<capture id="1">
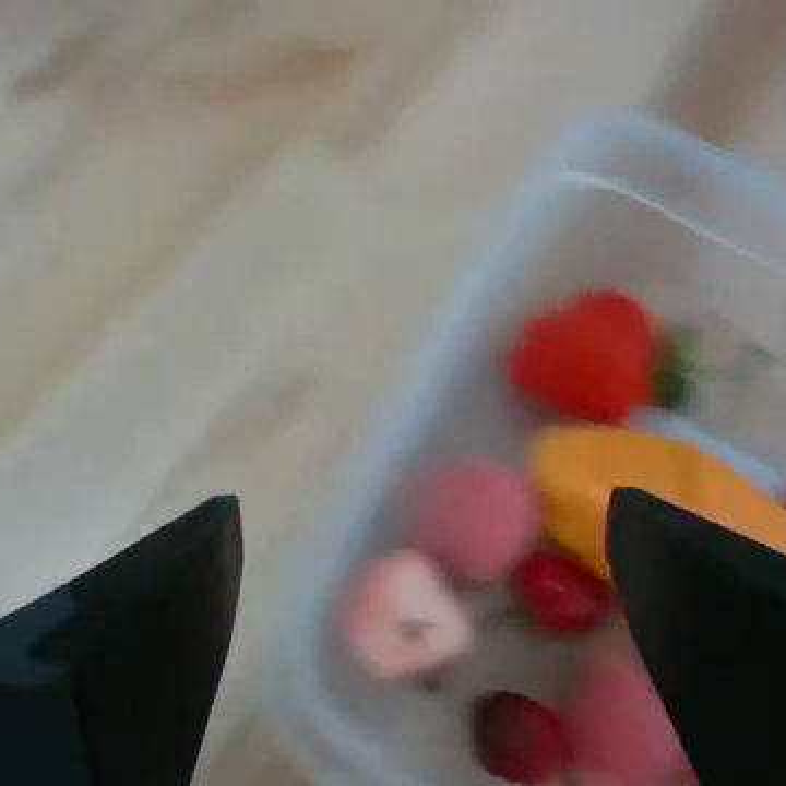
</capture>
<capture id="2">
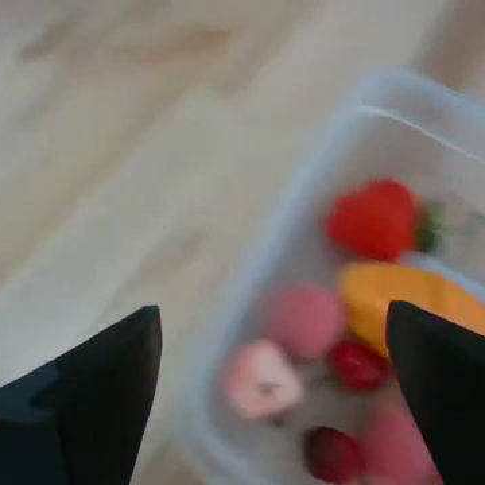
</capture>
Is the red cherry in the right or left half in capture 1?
right
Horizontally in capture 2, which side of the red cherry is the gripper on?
left
